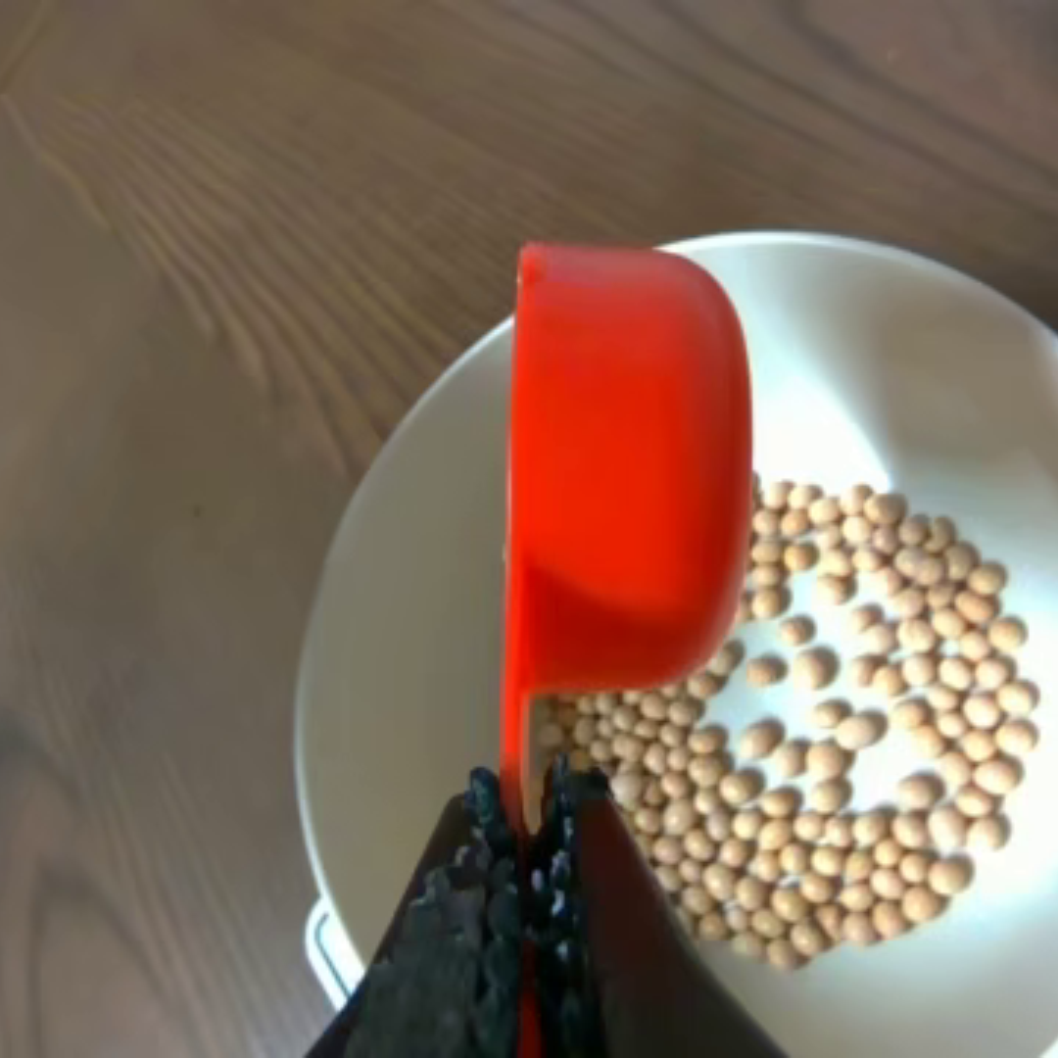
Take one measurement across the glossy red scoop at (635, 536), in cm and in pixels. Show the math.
True size ≈ 2.6 cm
Edge pixels: (507, 534), (748, 539)
Apparent size = √((748 − 507)² + (539 − 534)²) = 241 px
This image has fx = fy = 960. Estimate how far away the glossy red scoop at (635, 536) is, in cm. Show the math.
Distance = focal length × true size ÷ apparent size = 960 × 2.6 ÷ 241 = 10.4 cm
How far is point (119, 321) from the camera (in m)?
0.52
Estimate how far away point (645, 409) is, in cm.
9.9
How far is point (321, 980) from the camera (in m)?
0.30
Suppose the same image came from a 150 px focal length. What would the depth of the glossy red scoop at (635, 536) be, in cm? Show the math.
Distance = focal length × true size ÷ apparent size = 150 × 2.6 ÷ 241 = 1.6 cm
